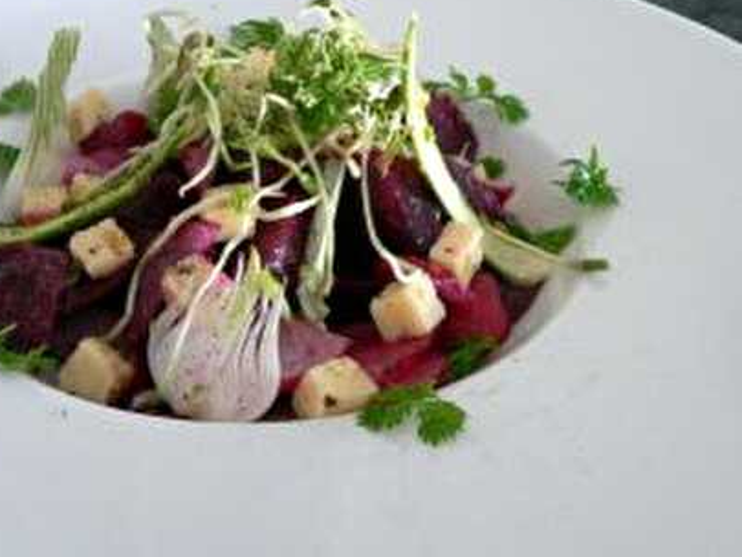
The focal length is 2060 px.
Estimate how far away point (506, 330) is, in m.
0.430
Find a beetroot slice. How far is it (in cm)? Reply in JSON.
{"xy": [17, 290], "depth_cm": 43.0}
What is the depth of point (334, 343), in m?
0.417
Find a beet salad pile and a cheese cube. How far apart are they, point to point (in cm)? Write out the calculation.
Beet salad pile: pixel (250, 229), depth ≈ 42.2 cm
Cheese cube: pixel (332, 389), depth ≈ 39.9 cm
Offset in the image plane ≈ 3.5 cm
Depth offset = 42.2 − 39.9 = 2.3 cm
Straight-line distance = √(offset in the image plane² + depth offset²) = √(3.5² + 2.3²) = 4.2 cm
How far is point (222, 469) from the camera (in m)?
0.370
